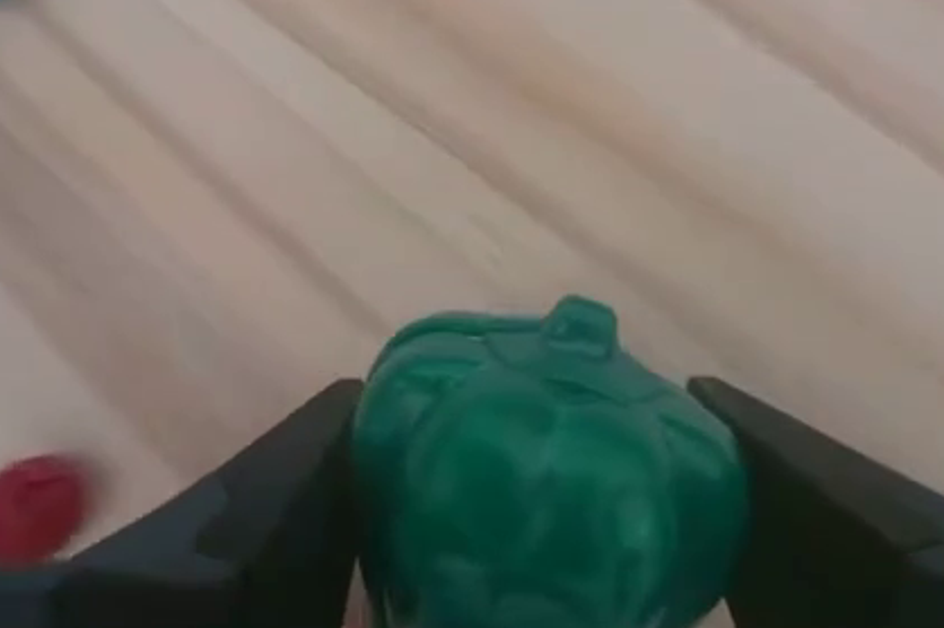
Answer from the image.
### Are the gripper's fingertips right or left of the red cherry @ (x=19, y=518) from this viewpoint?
right

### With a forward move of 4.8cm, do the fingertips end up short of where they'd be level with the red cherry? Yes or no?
no

